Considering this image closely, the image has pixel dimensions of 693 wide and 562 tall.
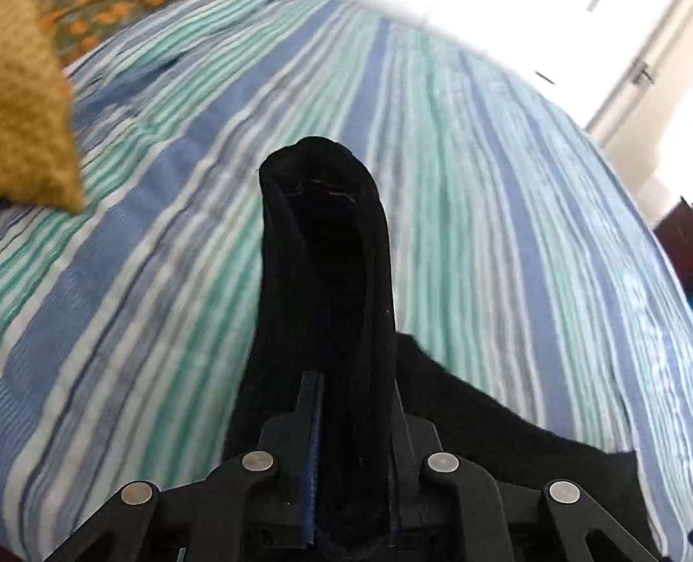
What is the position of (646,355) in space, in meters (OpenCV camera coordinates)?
(0.562, 0.138, 0.579)

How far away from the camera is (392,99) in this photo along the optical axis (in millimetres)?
784

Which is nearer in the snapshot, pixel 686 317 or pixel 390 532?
pixel 390 532

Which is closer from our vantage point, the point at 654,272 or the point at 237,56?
the point at 237,56

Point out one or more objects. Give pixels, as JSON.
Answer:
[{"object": "pants", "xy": [333, 270]}]

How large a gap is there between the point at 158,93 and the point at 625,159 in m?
3.29

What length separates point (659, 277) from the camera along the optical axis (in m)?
0.83

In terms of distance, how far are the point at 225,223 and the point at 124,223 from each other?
110 mm

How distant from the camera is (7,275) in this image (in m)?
0.27

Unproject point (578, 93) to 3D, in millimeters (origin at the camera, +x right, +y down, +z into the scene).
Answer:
(1440, -1165, 1962)

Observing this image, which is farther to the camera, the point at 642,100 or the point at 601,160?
the point at 642,100

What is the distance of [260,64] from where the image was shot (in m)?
0.66

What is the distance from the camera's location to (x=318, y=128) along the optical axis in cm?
58.7

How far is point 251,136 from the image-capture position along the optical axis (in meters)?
0.51

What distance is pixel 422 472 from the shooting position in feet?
0.24

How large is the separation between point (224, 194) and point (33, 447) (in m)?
0.33

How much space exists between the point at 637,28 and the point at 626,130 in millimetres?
900

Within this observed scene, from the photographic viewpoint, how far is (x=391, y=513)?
64 mm
